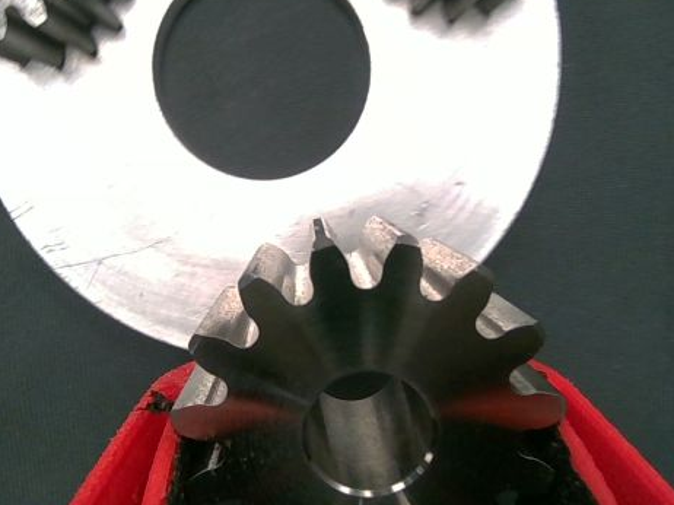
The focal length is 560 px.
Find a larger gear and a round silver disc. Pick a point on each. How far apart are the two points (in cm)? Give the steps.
Larger gear: at (366, 397), depth ≈ 8.8 cm
Round silver disc: at (149, 229), depth ≈ 13.6 cm
Offset across the image ≈ 5.5 cm
Depth offset = 13.6 − 8.8 = 4.8 cm
Straight-line distance = √(offset across the image² + depth offset²) = √(5.5² + 4.8²) = 7.3 cm
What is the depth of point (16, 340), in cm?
14.5
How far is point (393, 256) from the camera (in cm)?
6.8
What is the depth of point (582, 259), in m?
0.146
